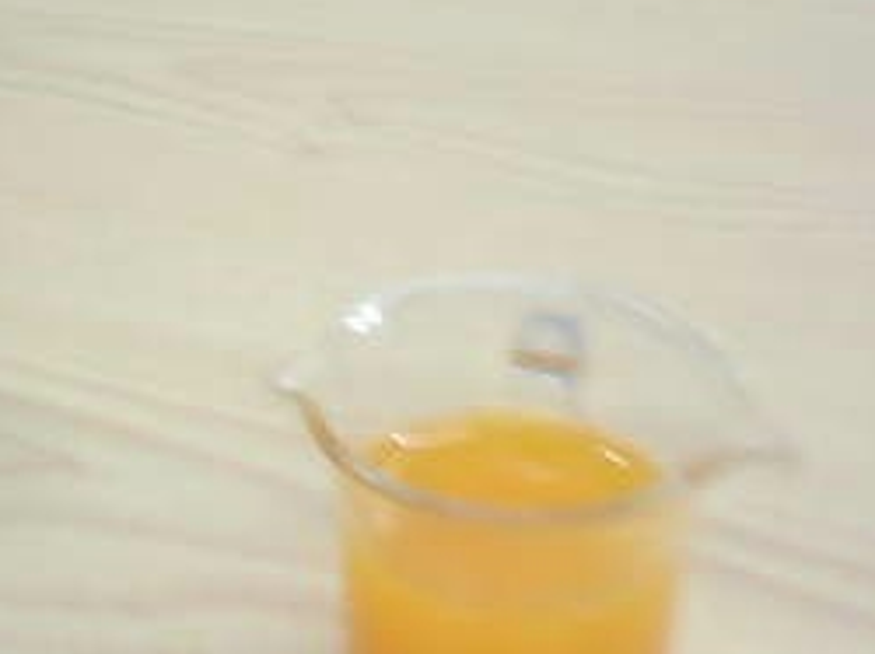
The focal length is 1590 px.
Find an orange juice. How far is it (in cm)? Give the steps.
Location: (509, 596)
Edges: (351, 605), (670, 605)
Apparent span = 670 - 351 = 319 px
Actual span ~ 4.7 cm
Depth = focal length * actual span / apparent span = 1590 * 4.7 / 319 = 23.4 cm
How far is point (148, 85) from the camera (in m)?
0.46
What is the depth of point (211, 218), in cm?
39.3
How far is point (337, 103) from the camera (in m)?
0.44
